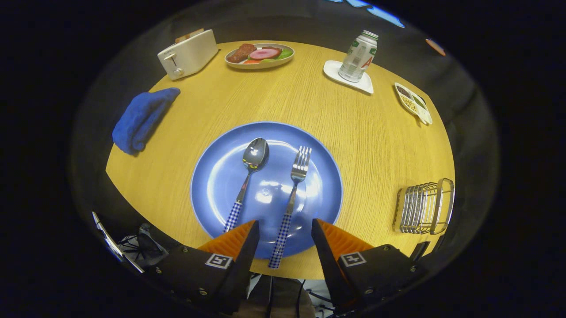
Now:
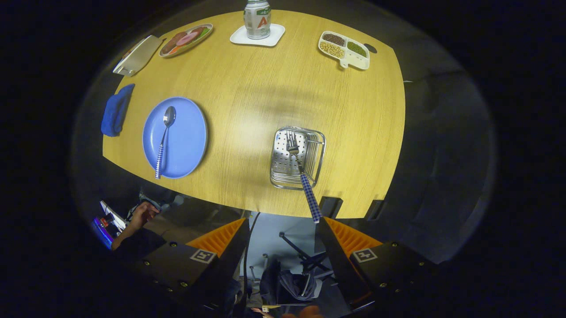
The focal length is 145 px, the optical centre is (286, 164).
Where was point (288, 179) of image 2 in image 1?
hidden
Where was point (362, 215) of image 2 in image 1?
hidden
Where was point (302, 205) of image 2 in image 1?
hidden
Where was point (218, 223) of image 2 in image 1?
hidden
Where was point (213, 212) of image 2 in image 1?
hidden
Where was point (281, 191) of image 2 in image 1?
hidden
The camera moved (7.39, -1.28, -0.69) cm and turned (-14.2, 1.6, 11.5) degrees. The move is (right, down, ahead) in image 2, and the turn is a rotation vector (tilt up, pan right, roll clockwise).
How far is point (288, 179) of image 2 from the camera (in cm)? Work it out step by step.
Same point in image 1: hidden, so can't triangulate
Estimated depth ≈ 31.5 cm
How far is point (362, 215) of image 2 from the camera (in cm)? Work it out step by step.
Same point in image 1: hidden, so can't triangulate
Estimated depth ≈ 37.0 cm
